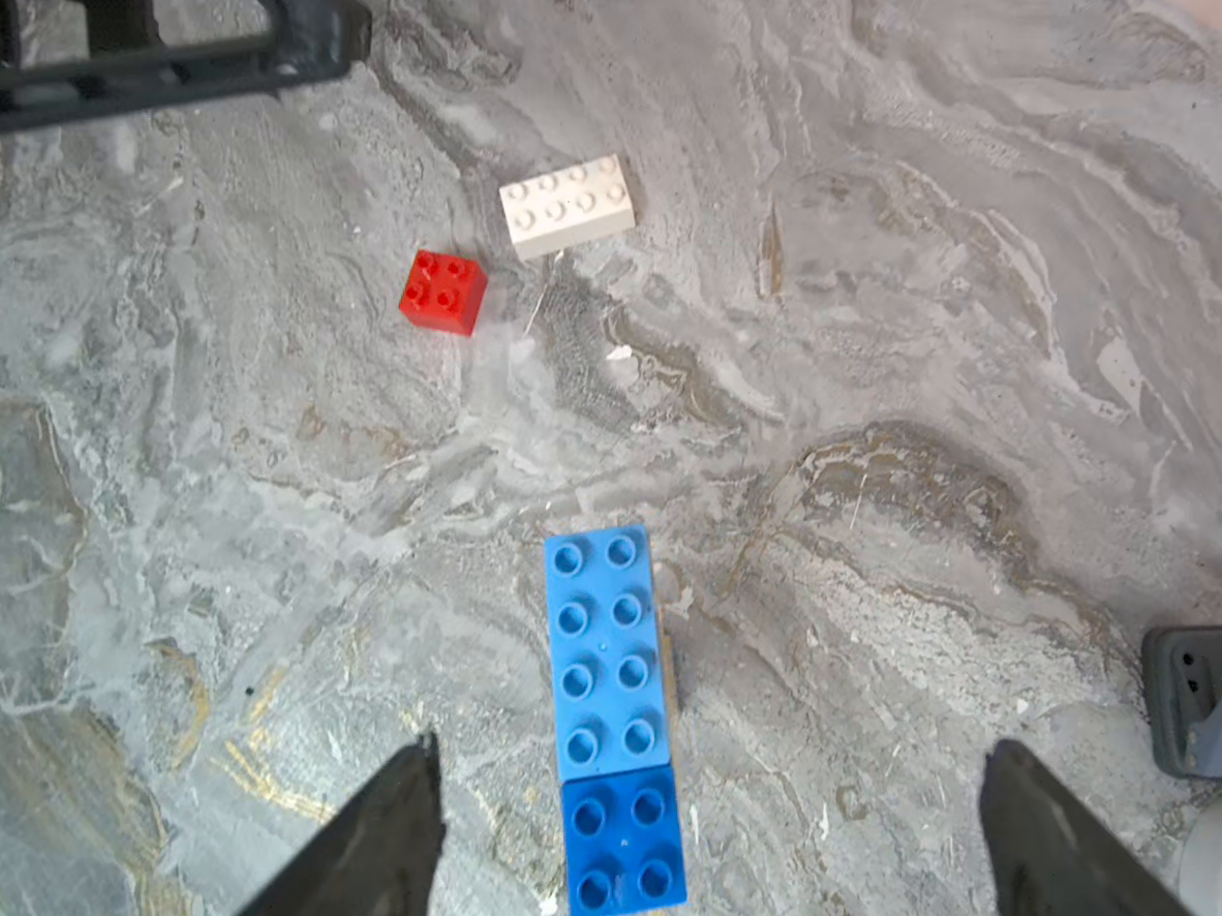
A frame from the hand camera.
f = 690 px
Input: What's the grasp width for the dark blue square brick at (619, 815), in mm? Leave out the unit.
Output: 32
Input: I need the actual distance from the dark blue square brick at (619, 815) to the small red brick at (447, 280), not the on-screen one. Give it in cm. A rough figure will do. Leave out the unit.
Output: 25
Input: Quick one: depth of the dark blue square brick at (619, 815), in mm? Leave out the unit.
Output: 194
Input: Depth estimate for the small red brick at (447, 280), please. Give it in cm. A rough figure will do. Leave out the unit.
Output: 35
